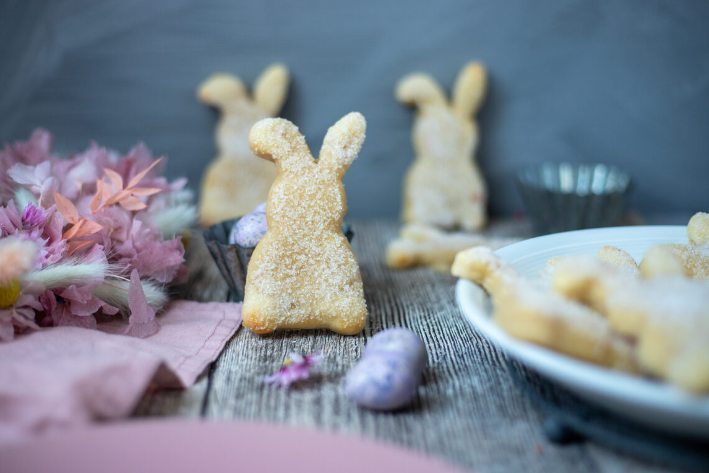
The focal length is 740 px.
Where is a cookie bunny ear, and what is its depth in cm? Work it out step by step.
Position in the image: (342, 142)
Edge pixels: (329, 168), (359, 112)
Apparent size = √((359 - 329)² + (168 - 112)²) = 64 px
Actual size ≈ 2.3 cm
Distance = focal length × actual size / apparent size = 740 × 2.3 / 64 = 26.6 cm
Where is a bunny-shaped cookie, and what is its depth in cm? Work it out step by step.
Position in the image: (305, 233)
Edge pixels: (297, 129), (301, 327)
Apparent size = √((301 - 297)² + (327 - 129)²) = 198 px
Actual size ≈ 7.2 cm
Distance = focal length × actual size / apparent size = 740 × 7.2 / 198 = 26.9 cm
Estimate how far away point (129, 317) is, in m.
0.279
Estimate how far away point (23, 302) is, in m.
0.248
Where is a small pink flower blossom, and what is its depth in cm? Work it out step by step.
Position in the image: (294, 369)
Edge pixels: (268, 384), (321, 354)
Apparent size = √((321 - 268)² + (384 - 354)²) = 61 px
Actual size ≈ 2.0 cm
Distance = focal length × actual size / apparent size = 740 × 2.0 / 61 = 24.3 cm
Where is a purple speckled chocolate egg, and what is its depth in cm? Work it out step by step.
Position in the image: (387, 370)
Edge pixels: (359, 405), (417, 335)
Apparent size = √((417 - 359)² + (405 - 335)²) = 91 px
Actual size ≈ 2.8 cm
Distance = focal length × actual size / apparent size = 740 × 2.8 / 91 = 22.8 cm
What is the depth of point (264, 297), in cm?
26.8
